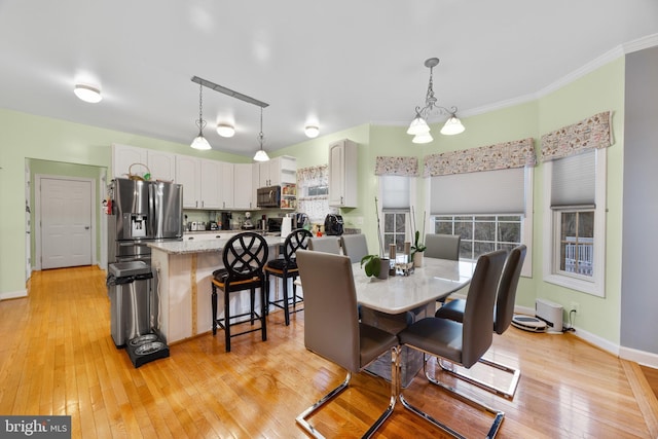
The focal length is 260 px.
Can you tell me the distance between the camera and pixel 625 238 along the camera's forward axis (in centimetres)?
222

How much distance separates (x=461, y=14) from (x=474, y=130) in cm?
191

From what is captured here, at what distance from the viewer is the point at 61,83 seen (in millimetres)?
2799

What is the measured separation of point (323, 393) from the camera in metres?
1.77

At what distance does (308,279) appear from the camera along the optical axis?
4.80ft

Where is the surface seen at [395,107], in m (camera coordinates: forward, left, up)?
(3.38, -0.86, 1.45)

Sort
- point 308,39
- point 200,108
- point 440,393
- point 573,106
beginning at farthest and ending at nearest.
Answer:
point 200,108 → point 573,106 → point 308,39 → point 440,393

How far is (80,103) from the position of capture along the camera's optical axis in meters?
3.27

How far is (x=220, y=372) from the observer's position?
78.7 inches

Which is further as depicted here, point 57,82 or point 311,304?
point 57,82

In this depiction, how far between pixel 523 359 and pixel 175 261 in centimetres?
315

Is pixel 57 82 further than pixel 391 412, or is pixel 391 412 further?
pixel 57 82

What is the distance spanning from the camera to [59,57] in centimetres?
233

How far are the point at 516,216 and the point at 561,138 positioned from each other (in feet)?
3.11

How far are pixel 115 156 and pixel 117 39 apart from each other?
2.47m

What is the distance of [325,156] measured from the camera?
4.48 metres

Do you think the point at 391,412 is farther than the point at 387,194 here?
No

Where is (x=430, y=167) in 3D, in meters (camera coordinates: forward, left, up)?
(3.75, -1.46, 0.75)

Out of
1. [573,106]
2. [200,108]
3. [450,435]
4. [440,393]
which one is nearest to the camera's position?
[450,435]

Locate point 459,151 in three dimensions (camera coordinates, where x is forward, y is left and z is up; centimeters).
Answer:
(351, -175, 91)

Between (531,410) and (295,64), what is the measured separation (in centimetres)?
318

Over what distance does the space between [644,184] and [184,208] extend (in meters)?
5.86

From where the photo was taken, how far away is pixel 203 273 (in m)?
2.57
